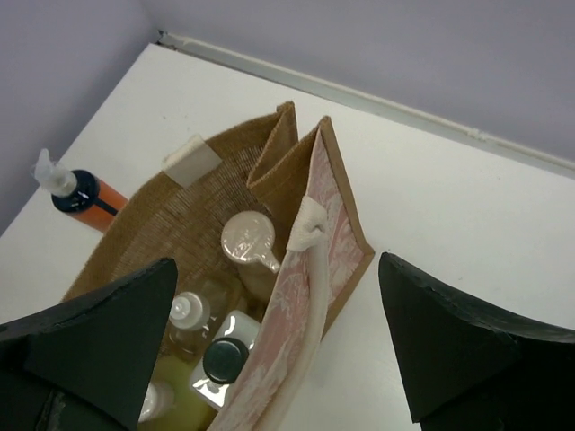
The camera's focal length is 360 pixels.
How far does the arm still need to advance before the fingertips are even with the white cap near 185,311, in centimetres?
Projected onto the approach axis, the distance from the fingertips to the white cap near 185,311 comes to 4.4 cm.
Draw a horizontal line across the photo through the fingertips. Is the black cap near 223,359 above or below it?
In the photo, the black cap near 223,359 is below the fingertips.
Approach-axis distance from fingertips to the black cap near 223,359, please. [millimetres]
The along-axis distance from the fingertips to the black cap near 223,359 works out to 11 mm.
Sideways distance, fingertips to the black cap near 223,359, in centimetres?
Relative to the jaws, the side-to-side position of the black cap near 223,359 is 4.6 cm left.
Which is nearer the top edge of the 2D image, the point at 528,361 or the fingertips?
The fingertips are closer to the top edge than the point at 528,361.
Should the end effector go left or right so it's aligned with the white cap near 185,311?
The side of the gripper that the white cap near 185,311 is on is the left.
